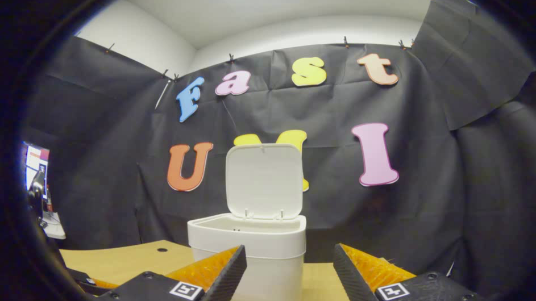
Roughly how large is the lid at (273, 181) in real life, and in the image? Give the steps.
Physical span ≈ 19.9 cm
Edge pixels: (225, 181), (302, 181)
Span in the image = 302 − 225 = 77 px
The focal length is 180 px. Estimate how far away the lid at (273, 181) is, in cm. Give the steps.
Distance from the camera = focal length × physical span / span in the image = 180 × 19.9 / 77 = 46.5 cm
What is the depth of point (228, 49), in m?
1.521
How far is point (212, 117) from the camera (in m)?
0.940
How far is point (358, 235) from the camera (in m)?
0.658
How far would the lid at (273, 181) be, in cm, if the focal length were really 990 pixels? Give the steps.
Distance from the camera = focal length × physical span / span in the image = 990 × 19.9 / 77 = 255.9 cm
